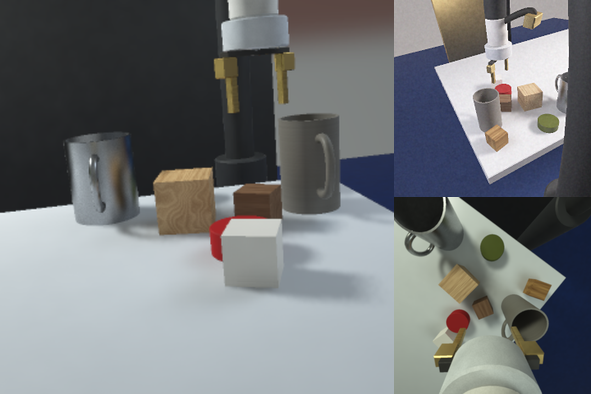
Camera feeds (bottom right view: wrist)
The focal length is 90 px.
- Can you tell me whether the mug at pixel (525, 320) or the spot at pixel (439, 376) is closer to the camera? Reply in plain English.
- The closer one is the mug at pixel (525, 320).
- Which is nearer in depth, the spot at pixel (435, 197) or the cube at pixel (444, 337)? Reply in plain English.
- I'd say the spot at pixel (435, 197).
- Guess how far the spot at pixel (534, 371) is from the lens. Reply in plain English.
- About 1577 millimetres.
